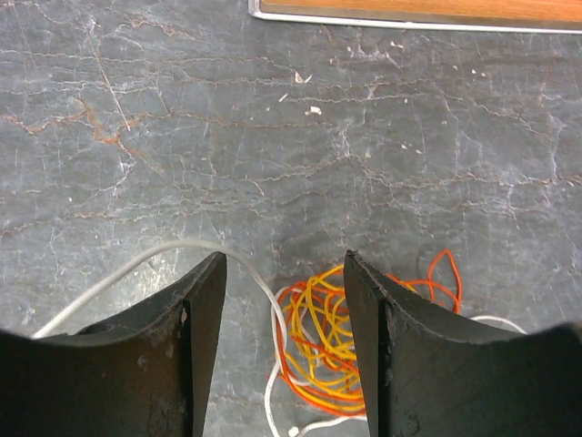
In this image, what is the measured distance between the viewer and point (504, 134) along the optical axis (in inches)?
9.60

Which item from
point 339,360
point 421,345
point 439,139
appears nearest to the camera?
point 421,345

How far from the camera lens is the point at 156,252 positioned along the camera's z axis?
220 millimetres

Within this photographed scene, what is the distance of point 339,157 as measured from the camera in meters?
0.23

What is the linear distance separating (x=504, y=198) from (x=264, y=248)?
16.5 centimetres

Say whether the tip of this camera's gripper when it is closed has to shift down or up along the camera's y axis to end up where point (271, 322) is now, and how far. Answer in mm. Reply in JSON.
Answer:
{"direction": "down", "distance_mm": 45}

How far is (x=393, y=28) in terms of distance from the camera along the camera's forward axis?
249 millimetres

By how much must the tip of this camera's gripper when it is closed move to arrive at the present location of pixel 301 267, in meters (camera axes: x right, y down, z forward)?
(0.010, 0.012, 0.075)

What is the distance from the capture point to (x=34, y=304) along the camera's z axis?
0.21 metres

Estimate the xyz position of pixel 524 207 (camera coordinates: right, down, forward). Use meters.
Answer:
(0.159, -0.008, 0.238)

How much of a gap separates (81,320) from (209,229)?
0.09m

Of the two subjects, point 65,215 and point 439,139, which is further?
point 439,139

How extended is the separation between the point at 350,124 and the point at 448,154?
2.75 inches

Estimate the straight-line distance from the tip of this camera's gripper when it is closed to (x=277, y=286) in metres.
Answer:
0.08

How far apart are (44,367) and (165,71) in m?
0.23

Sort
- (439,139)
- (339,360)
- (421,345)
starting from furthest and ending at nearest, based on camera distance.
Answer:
1. (439,139)
2. (339,360)
3. (421,345)

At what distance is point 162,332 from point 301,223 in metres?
0.16

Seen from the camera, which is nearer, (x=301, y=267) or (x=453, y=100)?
(x=301, y=267)

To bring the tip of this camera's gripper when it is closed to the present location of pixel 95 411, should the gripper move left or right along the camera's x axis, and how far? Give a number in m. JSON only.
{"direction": "left", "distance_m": 0.028}

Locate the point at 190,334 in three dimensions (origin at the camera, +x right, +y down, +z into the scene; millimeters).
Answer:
(-26, 30, 94)

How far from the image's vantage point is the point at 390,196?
0.23m

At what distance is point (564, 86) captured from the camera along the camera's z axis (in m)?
0.25

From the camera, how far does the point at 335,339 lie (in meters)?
0.22

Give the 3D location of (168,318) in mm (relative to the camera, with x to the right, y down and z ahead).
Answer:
(-28, 23, 83)

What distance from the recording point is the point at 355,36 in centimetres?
24.6

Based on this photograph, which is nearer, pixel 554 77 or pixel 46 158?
pixel 46 158

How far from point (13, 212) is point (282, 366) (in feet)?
0.63
